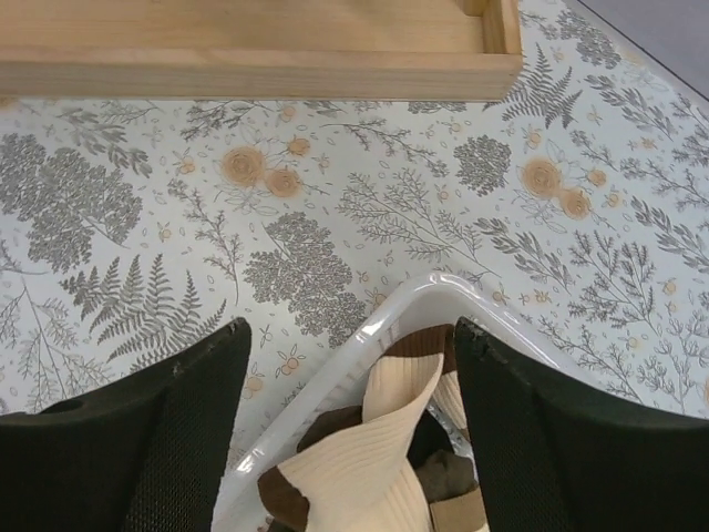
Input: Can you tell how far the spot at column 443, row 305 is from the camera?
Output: Close to 30.9cm.
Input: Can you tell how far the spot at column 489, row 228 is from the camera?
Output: Close to 41.4cm.
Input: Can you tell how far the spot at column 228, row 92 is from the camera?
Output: Close to 40.7cm.
